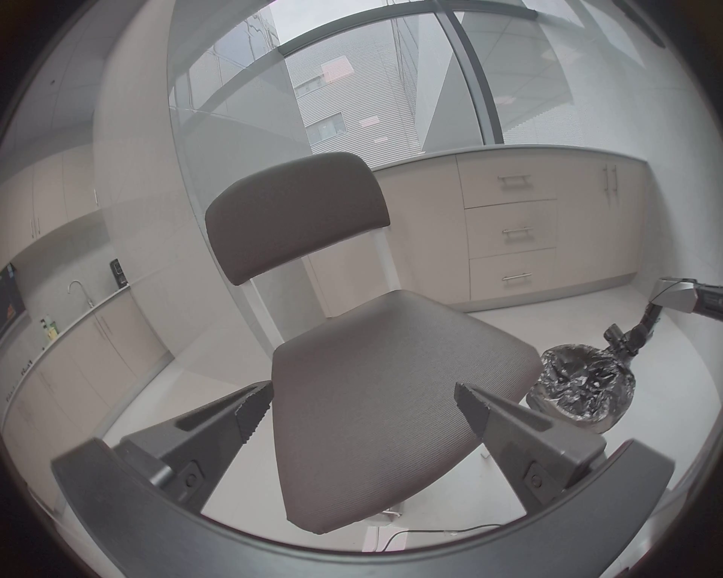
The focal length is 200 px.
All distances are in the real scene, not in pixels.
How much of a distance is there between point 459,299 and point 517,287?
306 mm

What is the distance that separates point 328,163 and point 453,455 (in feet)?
1.695

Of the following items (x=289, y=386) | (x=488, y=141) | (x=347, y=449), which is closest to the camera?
(x=347, y=449)

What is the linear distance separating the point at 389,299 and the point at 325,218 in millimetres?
232

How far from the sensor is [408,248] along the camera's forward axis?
0.841 metres

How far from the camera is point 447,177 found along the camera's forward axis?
661mm

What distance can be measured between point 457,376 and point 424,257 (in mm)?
690

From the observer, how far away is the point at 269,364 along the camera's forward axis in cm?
68.4

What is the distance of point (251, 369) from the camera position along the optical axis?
2.491 feet

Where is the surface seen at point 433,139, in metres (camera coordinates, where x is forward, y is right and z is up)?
(0.948, 0.434, 0.900)

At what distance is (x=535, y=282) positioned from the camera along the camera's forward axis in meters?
0.758

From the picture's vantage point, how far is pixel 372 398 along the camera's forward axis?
233mm

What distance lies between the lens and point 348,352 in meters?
0.329

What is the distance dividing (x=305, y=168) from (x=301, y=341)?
36.7 cm

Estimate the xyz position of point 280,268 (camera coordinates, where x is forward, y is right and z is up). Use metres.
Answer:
(0.814, -0.354, 0.091)

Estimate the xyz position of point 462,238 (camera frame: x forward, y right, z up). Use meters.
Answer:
(0.760, 0.430, 0.218)

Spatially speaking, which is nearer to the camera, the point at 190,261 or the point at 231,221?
the point at 231,221

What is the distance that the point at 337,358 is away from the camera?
12.81 inches

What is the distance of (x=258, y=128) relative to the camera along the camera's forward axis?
0.681 meters

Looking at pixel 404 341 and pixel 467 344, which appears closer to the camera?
pixel 467 344

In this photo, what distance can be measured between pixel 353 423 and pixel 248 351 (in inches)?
26.01

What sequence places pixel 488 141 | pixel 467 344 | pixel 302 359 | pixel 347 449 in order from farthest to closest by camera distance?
1. pixel 488 141
2. pixel 302 359
3. pixel 467 344
4. pixel 347 449

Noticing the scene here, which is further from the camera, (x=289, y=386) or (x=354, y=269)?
(x=354, y=269)
